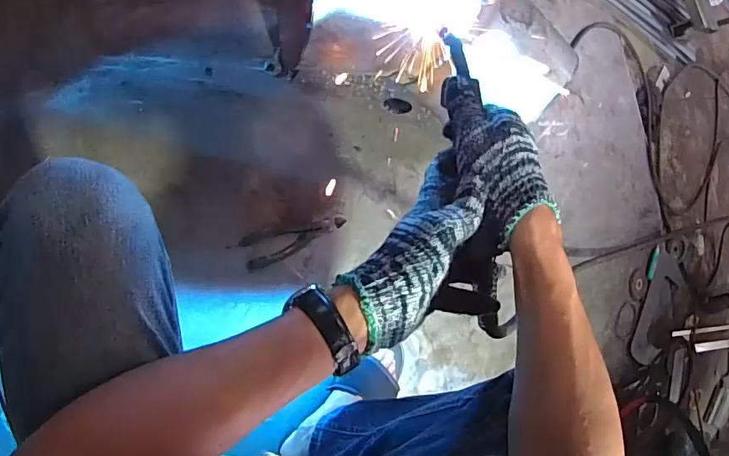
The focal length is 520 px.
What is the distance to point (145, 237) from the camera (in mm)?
318

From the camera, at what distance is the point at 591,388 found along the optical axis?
356 mm

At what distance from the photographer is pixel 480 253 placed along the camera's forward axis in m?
0.472

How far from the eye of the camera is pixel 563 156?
1059 mm

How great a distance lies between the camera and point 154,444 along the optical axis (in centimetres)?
27.0

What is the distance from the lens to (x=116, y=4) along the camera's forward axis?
2.268ft

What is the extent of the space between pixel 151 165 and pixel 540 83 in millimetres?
552

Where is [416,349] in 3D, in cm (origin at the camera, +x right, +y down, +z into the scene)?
(9.3, 21.5, 89.5)

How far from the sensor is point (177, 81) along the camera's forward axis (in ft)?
2.389

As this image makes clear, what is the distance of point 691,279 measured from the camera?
1.284 meters

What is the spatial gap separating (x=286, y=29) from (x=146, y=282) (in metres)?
0.505

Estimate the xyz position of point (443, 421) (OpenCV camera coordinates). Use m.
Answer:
(0.085, 0.205, 0.513)

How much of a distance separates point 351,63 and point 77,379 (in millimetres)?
446

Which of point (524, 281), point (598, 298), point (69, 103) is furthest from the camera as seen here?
point (598, 298)

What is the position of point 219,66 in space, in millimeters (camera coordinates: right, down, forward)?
(-226, -253, 754)

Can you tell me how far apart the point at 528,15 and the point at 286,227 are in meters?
0.473

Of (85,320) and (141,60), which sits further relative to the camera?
(141,60)

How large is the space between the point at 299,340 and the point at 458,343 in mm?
640

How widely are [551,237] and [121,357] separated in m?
0.330

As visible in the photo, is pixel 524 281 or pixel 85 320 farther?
pixel 524 281

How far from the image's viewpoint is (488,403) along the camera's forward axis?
1.589 feet

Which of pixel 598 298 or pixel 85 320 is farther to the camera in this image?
pixel 598 298

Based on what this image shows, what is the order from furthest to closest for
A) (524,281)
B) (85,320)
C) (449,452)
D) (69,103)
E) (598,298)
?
(598,298) → (69,103) → (449,452) → (524,281) → (85,320)
